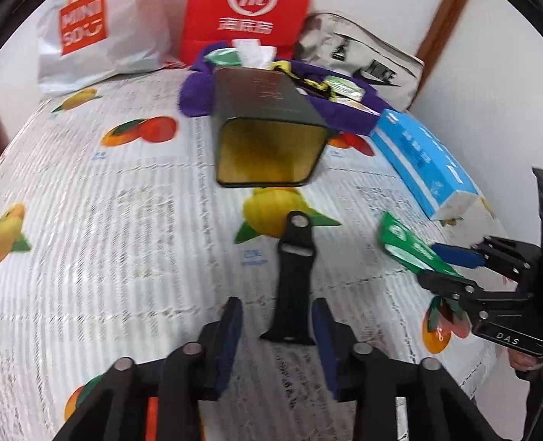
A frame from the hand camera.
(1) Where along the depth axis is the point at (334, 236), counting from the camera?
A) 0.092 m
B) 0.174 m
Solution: B)
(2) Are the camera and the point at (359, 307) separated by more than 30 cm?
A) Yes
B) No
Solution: B)
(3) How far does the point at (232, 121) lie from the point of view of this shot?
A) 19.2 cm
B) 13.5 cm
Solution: B)
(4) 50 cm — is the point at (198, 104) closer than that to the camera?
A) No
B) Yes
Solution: B)
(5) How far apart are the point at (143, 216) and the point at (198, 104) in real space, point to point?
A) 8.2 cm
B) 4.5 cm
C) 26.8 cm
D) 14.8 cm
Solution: D)
